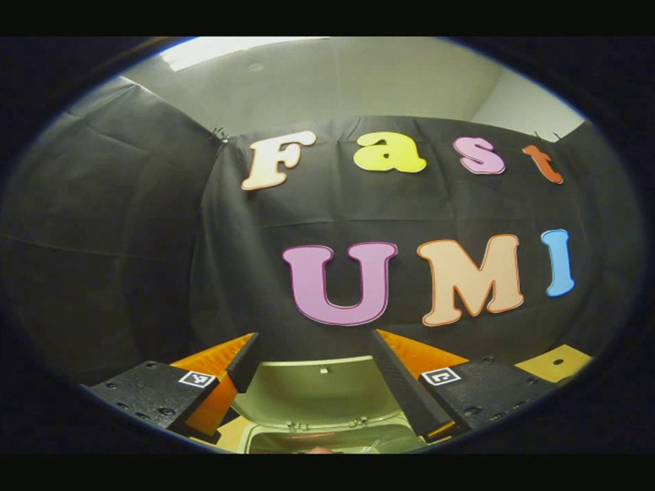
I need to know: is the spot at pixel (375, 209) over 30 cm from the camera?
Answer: yes
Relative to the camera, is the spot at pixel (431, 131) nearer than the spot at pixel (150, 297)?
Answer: no
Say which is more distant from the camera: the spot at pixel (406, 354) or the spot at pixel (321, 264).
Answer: spot at pixel (321, 264)
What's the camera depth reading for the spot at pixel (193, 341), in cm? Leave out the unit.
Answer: 57.4
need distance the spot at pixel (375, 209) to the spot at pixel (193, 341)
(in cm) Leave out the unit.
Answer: 77.9
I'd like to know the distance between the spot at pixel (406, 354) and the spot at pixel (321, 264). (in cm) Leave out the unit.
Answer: 49.3
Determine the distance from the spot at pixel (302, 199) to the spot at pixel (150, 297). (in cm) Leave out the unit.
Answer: 57.2
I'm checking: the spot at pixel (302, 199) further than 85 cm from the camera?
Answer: no
